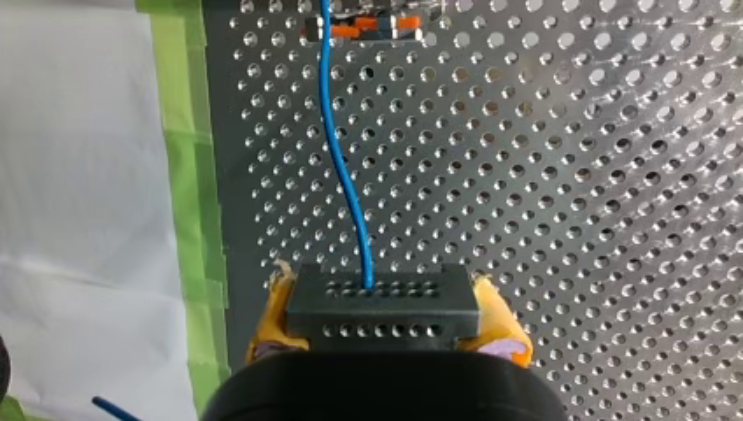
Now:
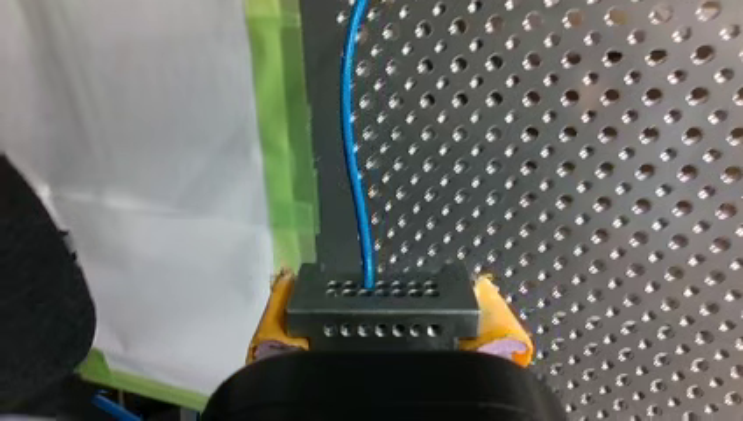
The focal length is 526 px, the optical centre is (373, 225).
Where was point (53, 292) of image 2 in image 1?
out of view
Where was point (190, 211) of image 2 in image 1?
[107, 280]
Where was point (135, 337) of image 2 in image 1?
[51, 387]
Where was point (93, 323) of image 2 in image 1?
[7, 373]
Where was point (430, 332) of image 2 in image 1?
moved
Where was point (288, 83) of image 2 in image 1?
[201, 186]
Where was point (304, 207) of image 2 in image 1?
[215, 284]
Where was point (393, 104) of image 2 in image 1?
[291, 210]
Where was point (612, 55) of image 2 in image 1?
[455, 193]
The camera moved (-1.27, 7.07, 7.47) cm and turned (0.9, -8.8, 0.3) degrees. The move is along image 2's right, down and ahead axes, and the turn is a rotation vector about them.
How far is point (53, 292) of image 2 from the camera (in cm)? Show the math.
In image 1: out of view, so can't triangulate
Depth by eye ≈ 55.6 cm
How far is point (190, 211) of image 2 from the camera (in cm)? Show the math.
In image 1: (107, 280)
Lens distortion: small
Corrected for the turn = (107, 280) rotated by (-0.9, 8.8, -0.3) degrees = (202, 286)
Shift in y = 286 - 211 = 75 px
Pixels from centre = 286 - 225 = 61 px
Depth = (focal length * move down - pixels from centre * move ahead) / shift = (526 * 7.07 - 61 * 7.47) / 75 = (3718.82 - 455.67) / 75 = 3263.15 / 75 = 43.5 cm
